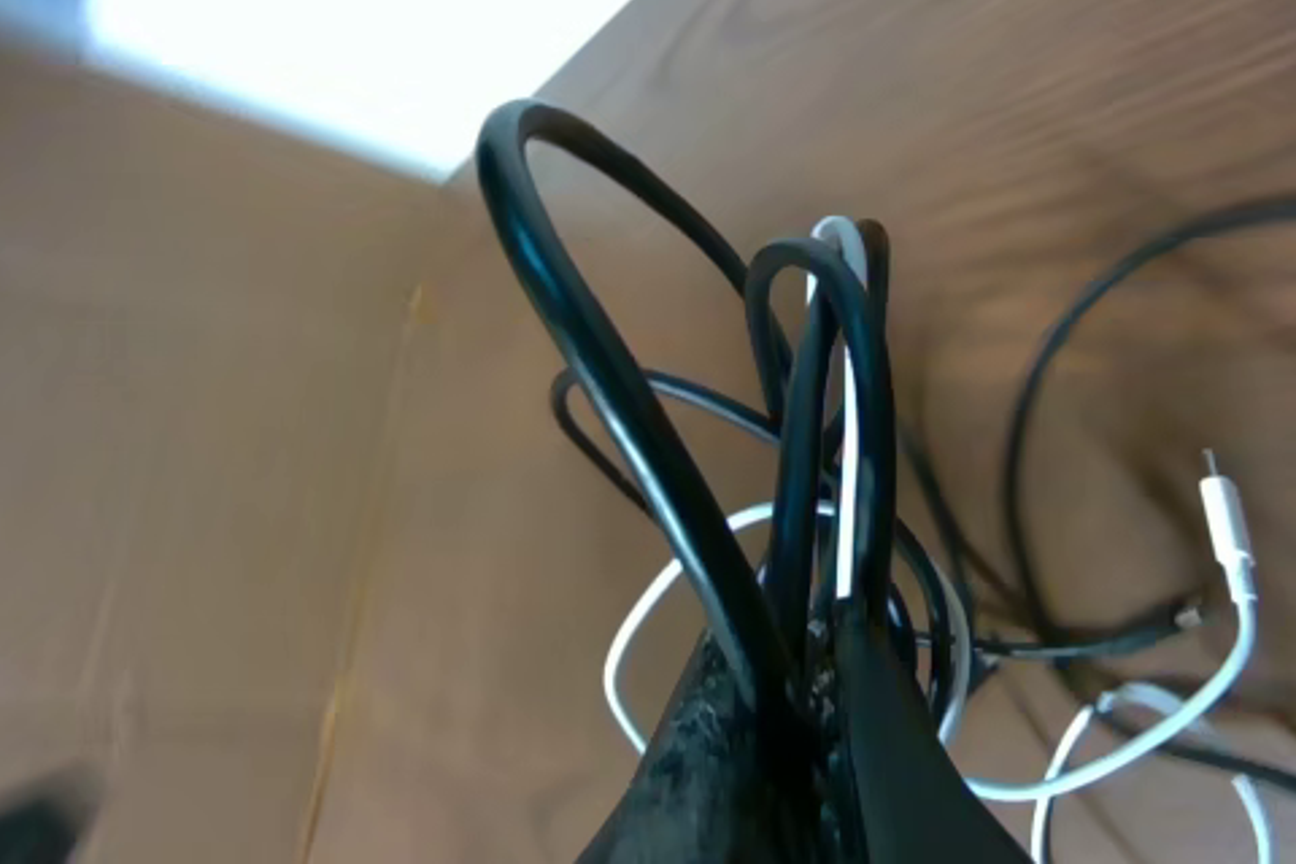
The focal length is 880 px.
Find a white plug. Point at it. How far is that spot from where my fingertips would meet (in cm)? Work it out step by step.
Where the fingertips would meet: at (756, 695), depth ≈ 9.5 cm
White plug: at (1232, 544), depth ≈ 22.5 cm
Forward = object depth - fingertip depth = 22.5 - 9.5 = 13.0 cm
Right of the fingertips ≈ 12.3 cm
Down from the fingertips ≈ 0.9 cm
Distance = √(forward² + right² + down²) = √(13.0² + 12.3² + 0.9²) = 17.9 cm
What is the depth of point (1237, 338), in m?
0.237
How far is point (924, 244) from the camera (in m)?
0.345
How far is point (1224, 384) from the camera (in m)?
0.237
